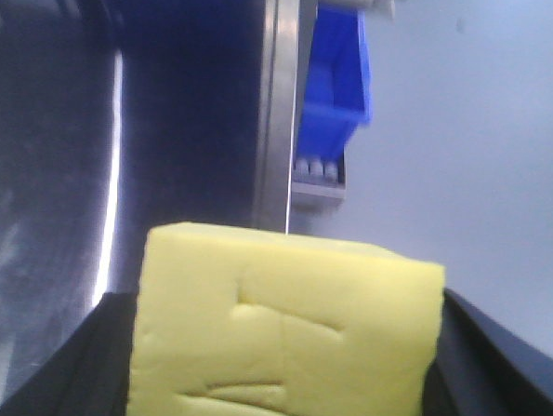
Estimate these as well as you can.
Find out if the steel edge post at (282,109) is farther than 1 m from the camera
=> nope
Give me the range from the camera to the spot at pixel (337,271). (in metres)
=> Its depth is about 0.083 m.
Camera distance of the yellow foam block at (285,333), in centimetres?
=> That's 8.3 cm.
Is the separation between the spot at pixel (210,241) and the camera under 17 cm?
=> yep
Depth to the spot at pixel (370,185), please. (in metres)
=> Depth: 1.305 m.
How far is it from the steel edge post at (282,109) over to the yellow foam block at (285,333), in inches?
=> I get 12.9 in.
